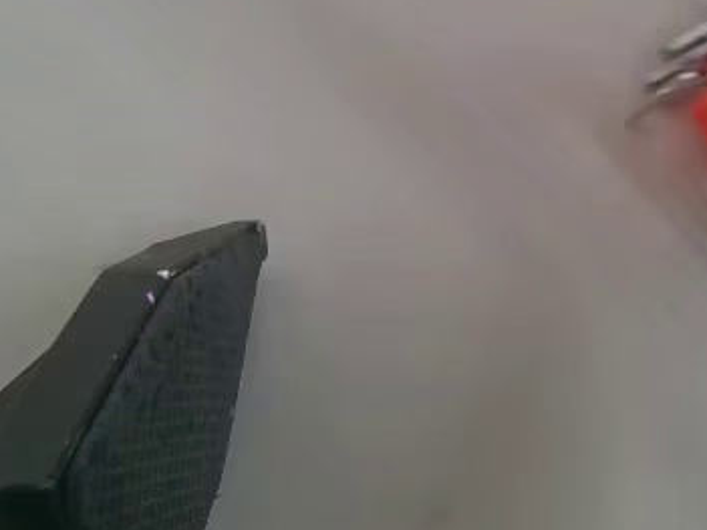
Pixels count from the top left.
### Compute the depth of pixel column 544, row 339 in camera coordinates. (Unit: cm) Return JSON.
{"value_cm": 10.6}

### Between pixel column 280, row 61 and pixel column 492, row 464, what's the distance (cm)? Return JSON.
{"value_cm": 6.0}

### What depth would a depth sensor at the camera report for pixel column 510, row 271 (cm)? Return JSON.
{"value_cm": 10.8}

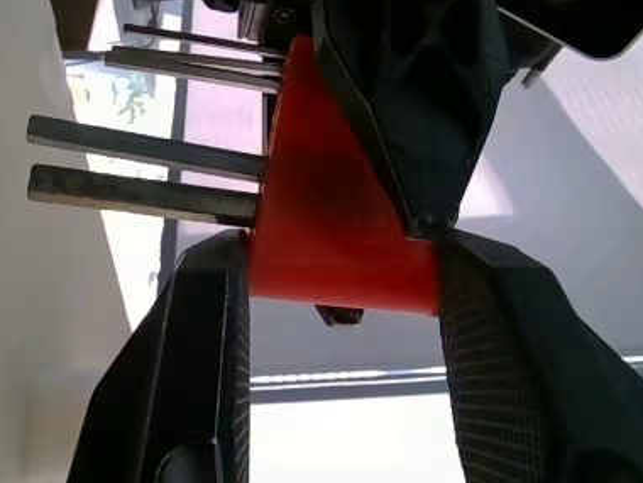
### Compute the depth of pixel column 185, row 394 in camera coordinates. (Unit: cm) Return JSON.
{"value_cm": 6.3}

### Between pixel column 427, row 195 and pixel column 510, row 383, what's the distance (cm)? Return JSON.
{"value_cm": 3.3}

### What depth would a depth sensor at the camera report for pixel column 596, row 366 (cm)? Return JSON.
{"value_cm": 6.9}

